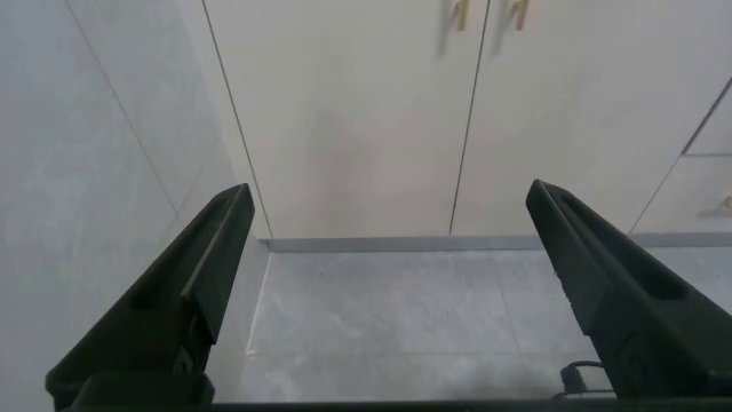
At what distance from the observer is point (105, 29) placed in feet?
1.211

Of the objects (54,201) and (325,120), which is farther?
(325,120)

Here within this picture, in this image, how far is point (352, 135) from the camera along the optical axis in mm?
650

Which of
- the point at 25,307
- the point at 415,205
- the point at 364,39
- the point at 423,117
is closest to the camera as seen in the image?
the point at 25,307

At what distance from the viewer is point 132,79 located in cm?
40.6

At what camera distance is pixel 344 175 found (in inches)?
27.91

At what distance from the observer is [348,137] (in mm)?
653

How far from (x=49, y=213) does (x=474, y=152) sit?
603mm

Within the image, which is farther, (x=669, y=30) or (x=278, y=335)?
(x=278, y=335)

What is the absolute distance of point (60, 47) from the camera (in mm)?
319

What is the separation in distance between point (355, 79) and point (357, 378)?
0.544 m

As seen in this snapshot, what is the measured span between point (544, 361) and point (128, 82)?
0.822 metres

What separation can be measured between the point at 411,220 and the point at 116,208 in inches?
21.42

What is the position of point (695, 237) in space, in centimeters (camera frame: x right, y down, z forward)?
(82.8, 7.0, 91.3)

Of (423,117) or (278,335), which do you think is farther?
(278,335)

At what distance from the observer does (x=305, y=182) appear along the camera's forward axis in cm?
71.8

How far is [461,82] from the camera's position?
58.8cm

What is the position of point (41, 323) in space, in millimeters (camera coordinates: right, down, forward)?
(-259, 92, 296)

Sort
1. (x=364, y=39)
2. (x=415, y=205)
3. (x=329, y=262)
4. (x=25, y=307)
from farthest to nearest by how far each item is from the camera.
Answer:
(x=329, y=262) > (x=415, y=205) > (x=364, y=39) > (x=25, y=307)

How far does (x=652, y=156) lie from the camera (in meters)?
0.697

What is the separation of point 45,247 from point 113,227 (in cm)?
7.8

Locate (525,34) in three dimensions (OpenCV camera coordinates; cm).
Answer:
(23.7, -25.5, 54.1)

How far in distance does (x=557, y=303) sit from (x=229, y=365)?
69.6 cm
